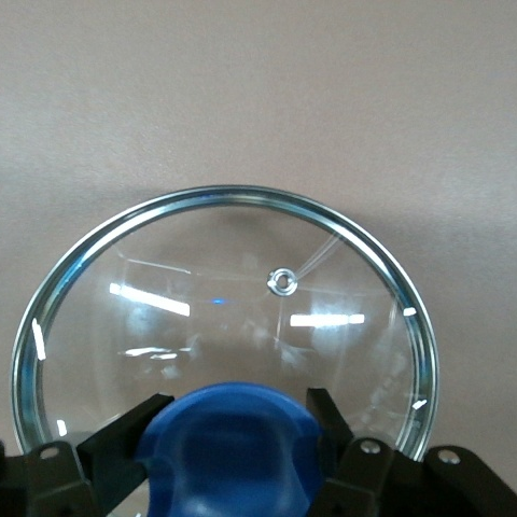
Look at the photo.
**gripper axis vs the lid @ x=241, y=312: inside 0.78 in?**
No.

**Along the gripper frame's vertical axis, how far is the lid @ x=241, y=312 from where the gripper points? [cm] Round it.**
Shift 3 cm up.

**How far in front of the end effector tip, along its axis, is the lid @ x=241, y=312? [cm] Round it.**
Roughly 6 cm ahead of the tips.

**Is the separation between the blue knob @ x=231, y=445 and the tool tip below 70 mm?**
Yes.

